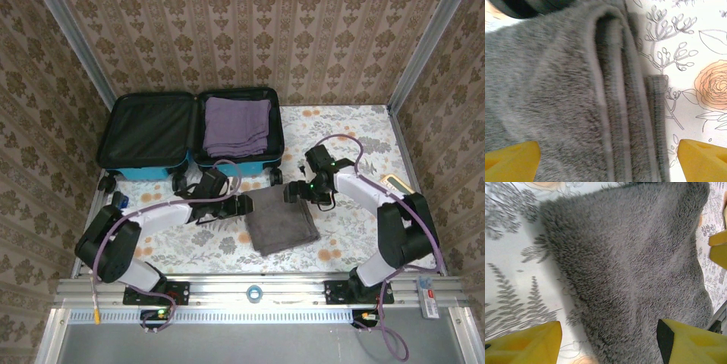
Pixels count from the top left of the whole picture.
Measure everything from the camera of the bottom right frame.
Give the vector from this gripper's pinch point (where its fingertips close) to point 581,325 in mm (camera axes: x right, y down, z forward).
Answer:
(-27, 16, 50)

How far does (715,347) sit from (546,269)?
0.378ft

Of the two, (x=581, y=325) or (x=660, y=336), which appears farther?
(x=581, y=325)

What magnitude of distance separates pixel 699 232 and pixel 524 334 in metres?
0.338

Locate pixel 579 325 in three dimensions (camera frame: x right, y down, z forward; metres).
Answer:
(-0.027, 0.050, 0.143)

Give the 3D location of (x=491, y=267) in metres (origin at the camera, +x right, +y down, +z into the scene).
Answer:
(-0.077, -0.004, 0.097)

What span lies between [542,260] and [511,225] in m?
0.031

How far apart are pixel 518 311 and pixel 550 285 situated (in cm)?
3.0

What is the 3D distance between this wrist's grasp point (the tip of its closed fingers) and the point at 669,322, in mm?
36

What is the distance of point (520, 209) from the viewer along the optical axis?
0.104 m

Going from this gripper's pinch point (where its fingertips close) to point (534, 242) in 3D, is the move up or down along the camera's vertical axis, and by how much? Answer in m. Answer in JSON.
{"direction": "up", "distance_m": 0.058}

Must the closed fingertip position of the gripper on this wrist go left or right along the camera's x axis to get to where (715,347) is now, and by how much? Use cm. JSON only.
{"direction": "right", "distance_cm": 4.3}

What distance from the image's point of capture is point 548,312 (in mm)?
123

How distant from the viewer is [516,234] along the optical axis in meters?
0.104

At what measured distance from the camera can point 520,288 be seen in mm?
108

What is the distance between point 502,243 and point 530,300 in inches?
1.78

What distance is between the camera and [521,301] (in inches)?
4.30

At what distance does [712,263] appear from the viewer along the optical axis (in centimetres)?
36.1

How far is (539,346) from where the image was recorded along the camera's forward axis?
67mm

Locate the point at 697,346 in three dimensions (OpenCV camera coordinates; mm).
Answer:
(38, 31, 61)

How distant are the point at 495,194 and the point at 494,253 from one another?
0.125 ft

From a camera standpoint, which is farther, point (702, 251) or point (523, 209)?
point (702, 251)

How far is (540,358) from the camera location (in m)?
0.068

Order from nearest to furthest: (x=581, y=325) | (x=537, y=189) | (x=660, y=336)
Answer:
(x=660, y=336), (x=537, y=189), (x=581, y=325)

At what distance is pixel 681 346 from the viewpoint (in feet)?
0.208

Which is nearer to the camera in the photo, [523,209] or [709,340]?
[709,340]

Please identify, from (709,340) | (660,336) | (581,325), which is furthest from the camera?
(581,325)
